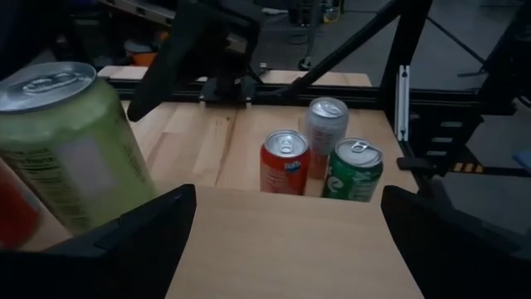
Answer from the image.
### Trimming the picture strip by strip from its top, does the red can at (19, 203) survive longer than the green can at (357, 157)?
yes

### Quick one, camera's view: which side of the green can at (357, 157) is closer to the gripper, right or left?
left

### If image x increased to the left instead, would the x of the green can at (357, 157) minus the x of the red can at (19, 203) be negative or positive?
negative

